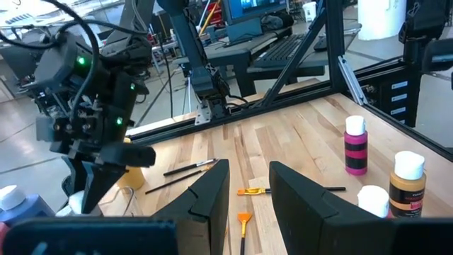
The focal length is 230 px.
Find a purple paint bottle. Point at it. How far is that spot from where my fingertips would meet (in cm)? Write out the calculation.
Where the fingertips would meet: at (249, 170), depth: about 11.0 cm
Purple paint bottle: at (356, 134), depth: about 38.9 cm
Forward = object depth - fingertip depth = 38.9 - 11.0 = 27.9 cm
Right of the fingertips: about 20.8 cm
Down from the fingertips: about -1.1 cm
Total distance = sqrt(forward^2 + right^2 + down^2) = sqrt(27.9^2 + 20.8^2 + (-1.1)^2) = 34.8 cm
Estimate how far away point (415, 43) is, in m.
0.725
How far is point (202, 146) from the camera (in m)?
0.642
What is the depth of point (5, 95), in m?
4.114
